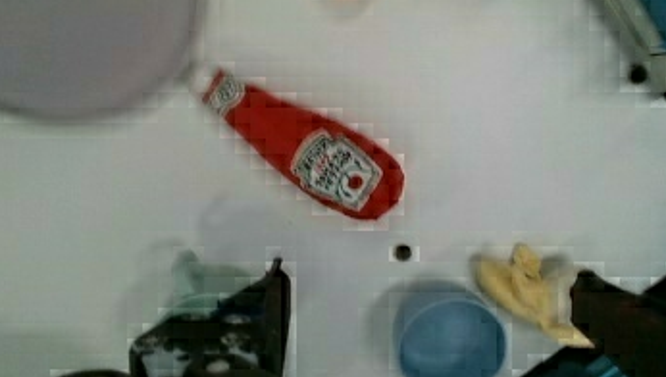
In the real scene, the blue cup at 449,343 and the spot at 308,279 are separated by 124mm, point to point.
Looking through the camera, the blue cup at 449,343 is about 487mm away.
The distance from the camera to the spot at 391,231 is 490mm.
From the camera's viewpoint, the farther of the spot at 208,358 and the spot at 414,339 is the spot at 414,339.
The distance between the lens and the spot at 409,368 is 477mm.
The distance from the camera to the spot at 308,279 is 486mm.
From the look of it, the spot at 391,254 is 491mm from the camera.
